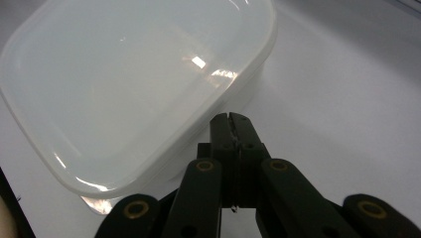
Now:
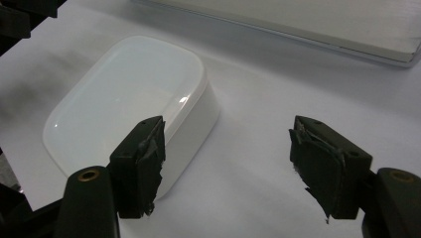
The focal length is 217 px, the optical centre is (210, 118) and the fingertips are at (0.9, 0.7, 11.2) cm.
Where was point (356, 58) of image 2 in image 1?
out of view
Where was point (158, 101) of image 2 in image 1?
[186, 56]
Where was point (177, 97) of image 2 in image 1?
[220, 65]
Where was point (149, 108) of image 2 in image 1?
[169, 67]
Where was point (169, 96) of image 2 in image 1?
[207, 56]
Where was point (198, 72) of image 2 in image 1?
[262, 35]
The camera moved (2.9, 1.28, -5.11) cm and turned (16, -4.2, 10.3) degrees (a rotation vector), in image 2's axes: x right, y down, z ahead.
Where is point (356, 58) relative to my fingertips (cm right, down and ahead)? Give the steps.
Same point in image 1: out of view, so can't triangulate
Depth ≈ 19.2 cm
Right of the camera ≈ 13.2 cm
Down from the camera ≈ -5.5 cm
From the fingertips = (right, down, depth) − fingertips = (13.2, -5.5, 19.2) − (0.9, 0.7, 11.2) = (12.3, -6.2, 8.0) cm
Between the fingers? no
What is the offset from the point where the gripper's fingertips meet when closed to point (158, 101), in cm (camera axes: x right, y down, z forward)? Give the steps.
Same point in image 1: (186, 56)
Lens distortion: small
Without the rotation = (186, 56) rotated by (-16, 4.2, -10.3) degrees = (198, 122)
Disparity in x = 198 − 158 = 40 px
Pixels from centre = 198 − 210 = -12 px
Depth = (focal length × move right − pixels from centre × move ahead) / disparity = (217 × 2.9 − (-12) × (-5.11)) / 40 = (629.3 − 61.32) / 40 = 567.98 / 40 = 14.2 cm
Right of the camera = (x − centre x) × depth / focal length = (158 − 210) × 14.2 / 217 = -3.4 cm
Down from the camera = (y − centre y) × depth / focal length = (101 − 118) × 14.2 / 217 = -1.1 cm
From the fingertips = (right, down, depth) − fingertips = (-3.4, -1.1, 14.2) − (0.9, 0.7, 11.2) = (-4.3, -1.8, 3.0) cm
Between the fingers? no
